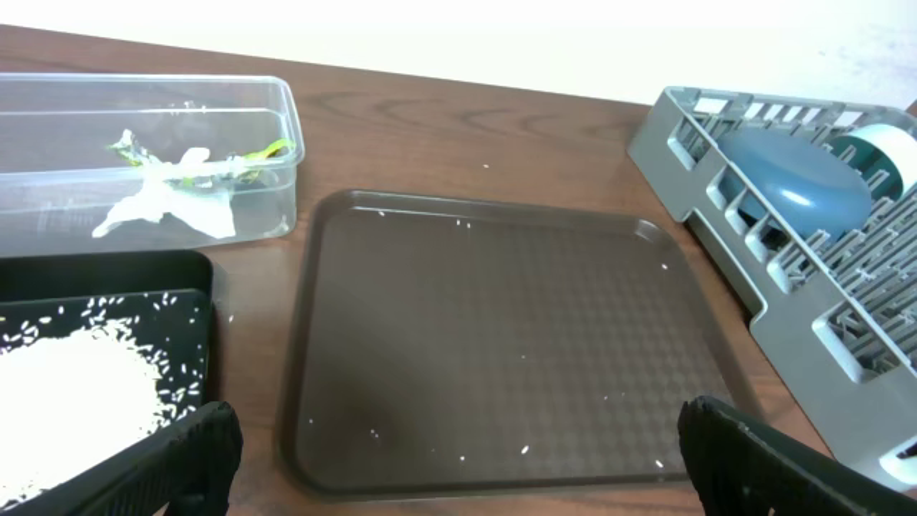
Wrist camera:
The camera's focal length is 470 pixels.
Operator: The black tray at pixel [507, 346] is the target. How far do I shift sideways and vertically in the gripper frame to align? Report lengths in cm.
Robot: 4.1 to the right and 18.2 down
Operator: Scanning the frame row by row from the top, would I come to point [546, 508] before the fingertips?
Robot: no
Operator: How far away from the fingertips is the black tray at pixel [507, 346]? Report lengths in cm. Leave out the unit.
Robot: 32.8
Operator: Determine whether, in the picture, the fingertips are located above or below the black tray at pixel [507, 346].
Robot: below
